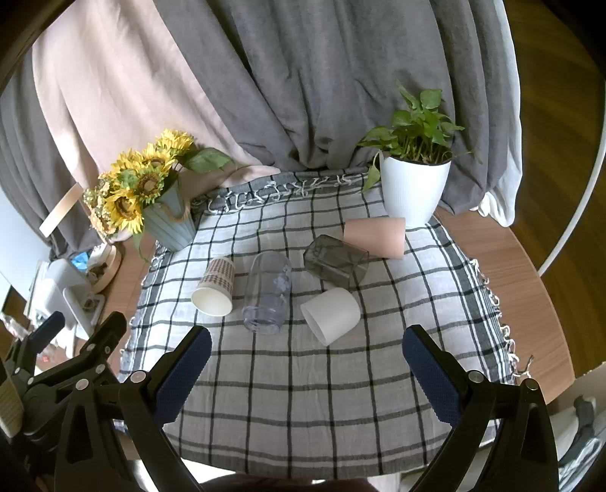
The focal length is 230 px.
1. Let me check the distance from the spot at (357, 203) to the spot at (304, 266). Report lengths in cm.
Roughly 20.8 cm.
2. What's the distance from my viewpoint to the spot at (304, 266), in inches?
I'd say 16.8 in.
